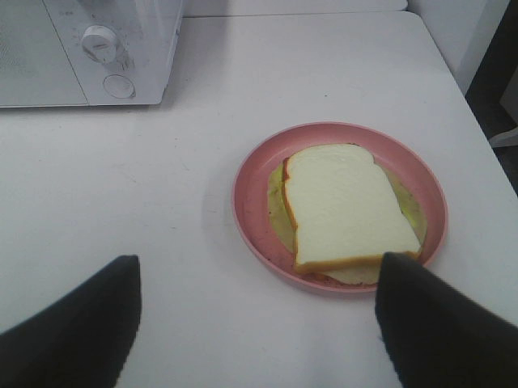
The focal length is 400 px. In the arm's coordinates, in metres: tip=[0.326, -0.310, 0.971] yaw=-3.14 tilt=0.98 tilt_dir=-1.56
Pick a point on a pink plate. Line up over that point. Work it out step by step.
Pink plate: at (243, 201)
Spot straight below the gripper: below the picture
Offset right in the picture: about -0.014 m
Offset up in the picture: about 0.181 m
Picture right, in the arm's axes = (cos(yaw), sin(yaw)) = (cos(-3.14), sin(-3.14)) = (-1.000, -0.002)
Picture up, in the arm's axes = (-sin(yaw), cos(yaw)) = (0.002, -1.000)
Move = offset right * picture right + offset up * picture up = -0.014 * (-1.000, -0.002) + 0.181 * (0.002, -1.000) = (0.014, -0.181) m
New position = tip + move = (0.326, -0.310) + (0.014, -0.181) = (0.340, -0.491) m
Length of the move = sqrt(0.014^2 + (-0.181)^2) = 0.182 m
Already lined up (within 0.02 m)? 0.182 >= 0.02, so no
